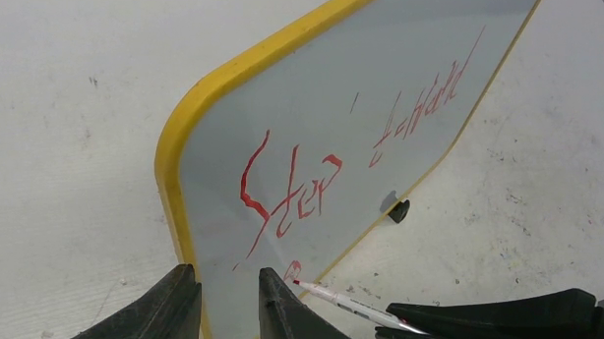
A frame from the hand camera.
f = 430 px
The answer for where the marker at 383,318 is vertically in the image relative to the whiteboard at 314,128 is down.
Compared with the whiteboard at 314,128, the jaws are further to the left in the image.
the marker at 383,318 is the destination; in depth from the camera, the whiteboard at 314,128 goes farther
